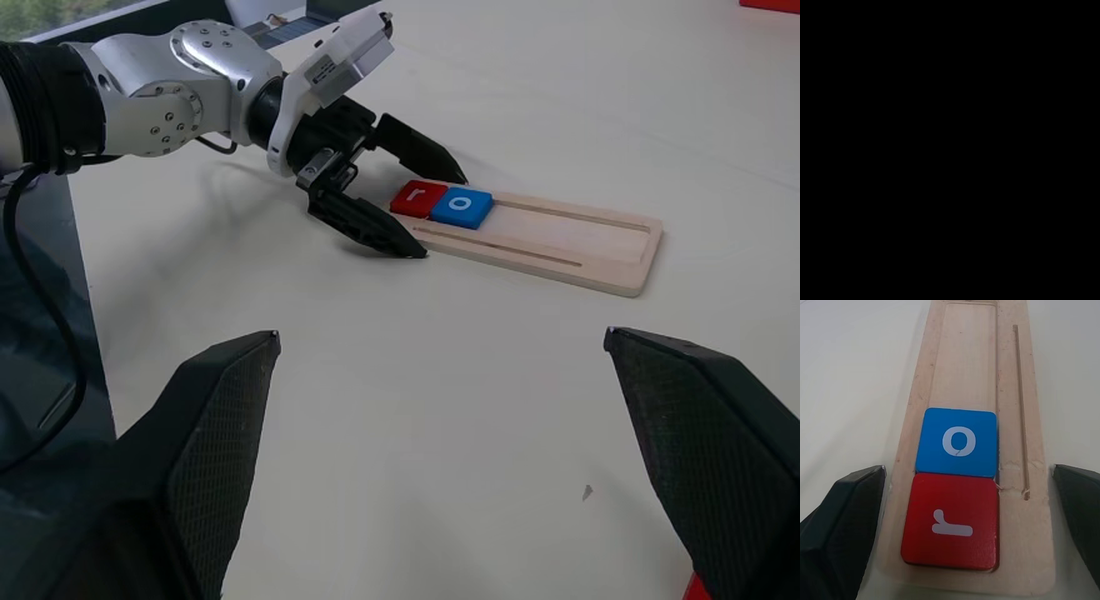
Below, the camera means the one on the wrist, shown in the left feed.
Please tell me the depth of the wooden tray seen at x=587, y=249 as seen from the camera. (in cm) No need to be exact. About 29 centimetres.
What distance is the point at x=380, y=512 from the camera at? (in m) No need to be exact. About 0.20 metres.
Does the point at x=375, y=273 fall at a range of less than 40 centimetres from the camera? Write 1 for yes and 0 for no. 1
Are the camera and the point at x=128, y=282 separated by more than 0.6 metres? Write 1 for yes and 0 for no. 0
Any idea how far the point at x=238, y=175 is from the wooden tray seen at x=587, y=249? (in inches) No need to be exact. About 12 inches.
